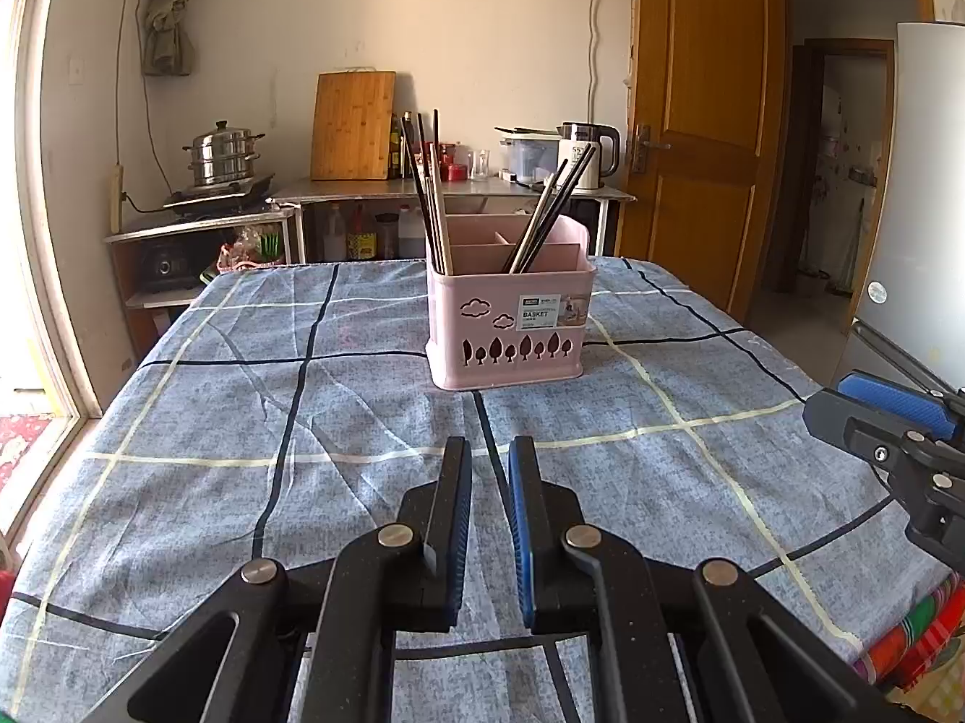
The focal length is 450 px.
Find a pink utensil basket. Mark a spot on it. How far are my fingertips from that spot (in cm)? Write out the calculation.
Where the fingertips would meet: pixel (493, 450), depth ≈ 13.1 cm
Pink utensil basket: pixel (501, 328), depth ≈ 39.5 cm
Ahead = object depth − fingertip depth = 39.5 − 13.1 = 26.4 cm
Right of the fingertips ≈ 0.6 cm
Down from the fingertips ≈ -4.0 cm
Distance = √(ahead² + right² + down²) = √(26.4² + 0.6² + (-4.0)²) = 26.7 cm
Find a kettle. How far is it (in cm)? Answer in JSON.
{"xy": [573, 133], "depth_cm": 133.9}
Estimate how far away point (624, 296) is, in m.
0.635
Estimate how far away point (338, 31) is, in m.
1.372
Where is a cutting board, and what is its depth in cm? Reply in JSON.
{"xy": [353, 104], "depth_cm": 148.3}
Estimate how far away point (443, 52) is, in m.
1.499
